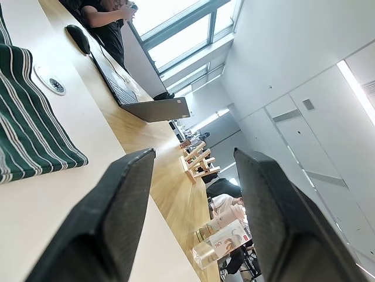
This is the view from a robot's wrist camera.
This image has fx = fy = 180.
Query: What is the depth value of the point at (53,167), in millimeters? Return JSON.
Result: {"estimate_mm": 203}
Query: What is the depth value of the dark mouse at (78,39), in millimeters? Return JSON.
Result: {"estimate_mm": 556}
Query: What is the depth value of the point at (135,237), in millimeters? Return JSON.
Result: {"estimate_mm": 81}
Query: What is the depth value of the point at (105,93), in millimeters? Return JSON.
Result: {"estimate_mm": 548}
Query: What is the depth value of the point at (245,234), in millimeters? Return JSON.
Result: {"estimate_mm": 507}
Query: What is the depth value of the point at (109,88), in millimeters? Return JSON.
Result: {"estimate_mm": 618}
